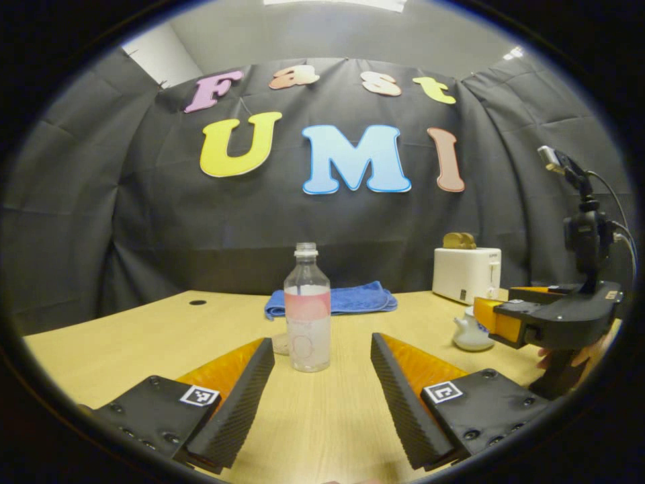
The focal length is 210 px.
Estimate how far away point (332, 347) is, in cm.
34.4
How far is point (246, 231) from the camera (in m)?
0.72
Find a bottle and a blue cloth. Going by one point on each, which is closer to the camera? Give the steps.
Bottle: at (307, 283), depth ~ 26.3 cm
Blue cloth: at (367, 298), depth ~ 55.8 cm
Comparison: 26.3 < 55.8
Closer: bottle
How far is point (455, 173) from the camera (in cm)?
68.0
